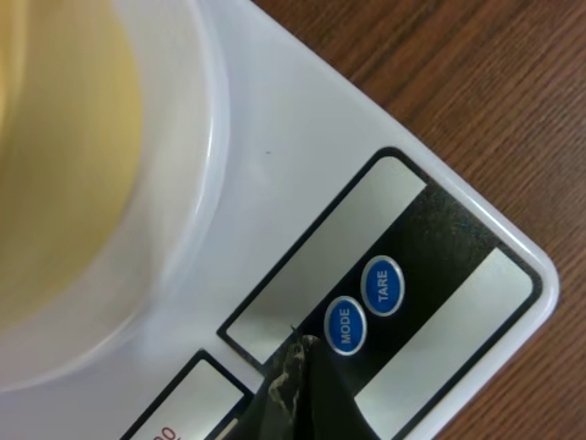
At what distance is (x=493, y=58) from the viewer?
11.6 cm

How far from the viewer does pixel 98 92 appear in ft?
0.320

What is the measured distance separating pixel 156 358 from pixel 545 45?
5.67 inches

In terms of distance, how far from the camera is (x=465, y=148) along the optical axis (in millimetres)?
117

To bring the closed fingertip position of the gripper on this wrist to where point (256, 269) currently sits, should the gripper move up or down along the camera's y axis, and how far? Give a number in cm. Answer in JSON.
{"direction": "up", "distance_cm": 2.1}

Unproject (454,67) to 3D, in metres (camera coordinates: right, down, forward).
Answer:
(0.050, -0.047, 0.119)

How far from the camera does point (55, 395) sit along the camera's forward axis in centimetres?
11.6

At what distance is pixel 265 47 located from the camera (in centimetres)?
10.8

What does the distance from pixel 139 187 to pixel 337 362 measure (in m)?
0.067

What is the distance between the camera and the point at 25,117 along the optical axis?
10.1 cm

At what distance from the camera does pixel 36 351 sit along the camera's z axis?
0.105 m

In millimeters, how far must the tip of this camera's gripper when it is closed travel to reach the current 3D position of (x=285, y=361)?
11

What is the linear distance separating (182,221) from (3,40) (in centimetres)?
6.4

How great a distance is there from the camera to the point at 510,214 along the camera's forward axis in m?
0.113

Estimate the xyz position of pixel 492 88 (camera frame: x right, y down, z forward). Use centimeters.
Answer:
(6.0, -4.0, 11.6)

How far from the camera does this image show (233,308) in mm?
107

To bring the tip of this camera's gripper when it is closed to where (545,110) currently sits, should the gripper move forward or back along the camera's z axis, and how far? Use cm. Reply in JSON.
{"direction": "forward", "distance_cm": 1.8}

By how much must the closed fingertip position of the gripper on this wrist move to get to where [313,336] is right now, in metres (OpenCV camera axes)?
(0.002, -0.003, 0.009)

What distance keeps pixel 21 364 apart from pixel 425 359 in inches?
4.17

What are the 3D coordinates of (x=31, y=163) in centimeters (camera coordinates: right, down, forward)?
(-6.5, -1.4, 10.1)

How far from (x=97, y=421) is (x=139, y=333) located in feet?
0.095
